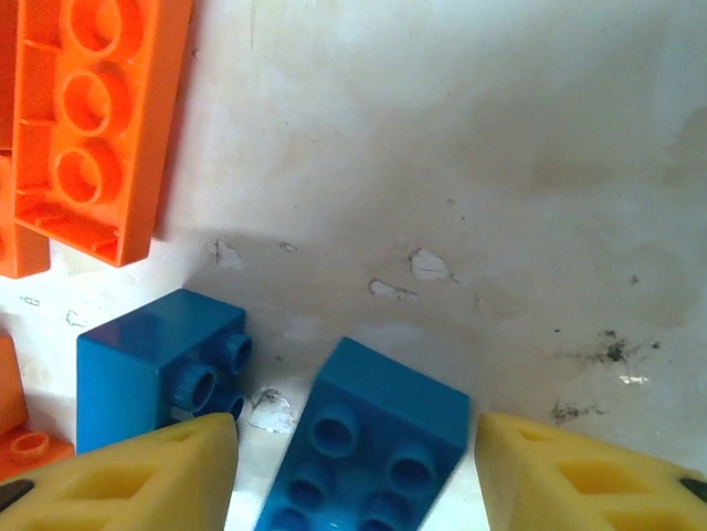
Using depth, how far is the blue lego located at column 369, row 441 from the orange-red lego located at column 94, row 123?
A: 0.13 m
B: 0.20 m
C: 0.09 m
Answer:
C
distance from camera to the blue lego located at column 369, row 441?
A: 0.54 m
B: 0.08 m
C: 0.29 m
D: 0.16 m
Answer:
B
does the camera sit more than 0.04 m from the counter located at column 463, row 155
A: Yes
B: No
Answer:
A
Say the depth of the orange-red lego located at column 94, row 123.
A: 0.09 m
B: 0.20 m
C: 0.05 m
D: 0.02 m
Answer:
A
